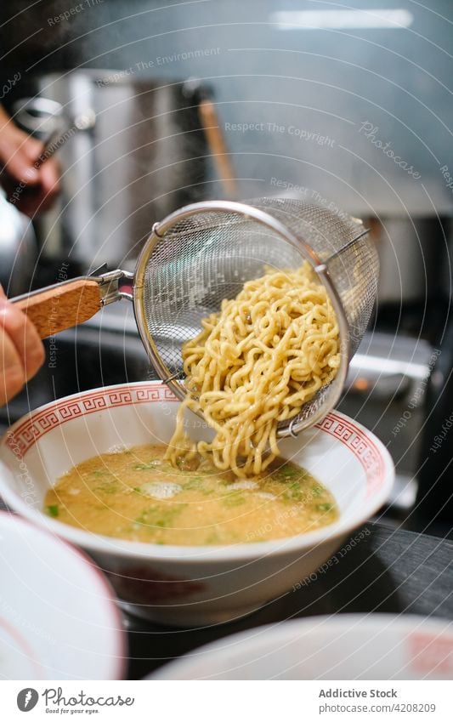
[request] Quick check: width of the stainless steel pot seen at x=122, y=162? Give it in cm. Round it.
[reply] 30cm or so.
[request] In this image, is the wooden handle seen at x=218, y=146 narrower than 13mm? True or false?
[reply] False.
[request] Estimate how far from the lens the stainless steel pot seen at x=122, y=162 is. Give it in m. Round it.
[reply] Roughly 1.40m from the viewpoint.
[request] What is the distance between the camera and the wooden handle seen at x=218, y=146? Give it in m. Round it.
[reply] The wooden handle seen at x=218, y=146 sits about 1.41m away.
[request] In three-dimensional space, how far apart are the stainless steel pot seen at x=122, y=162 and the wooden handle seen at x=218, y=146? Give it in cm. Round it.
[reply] Close to 15cm.
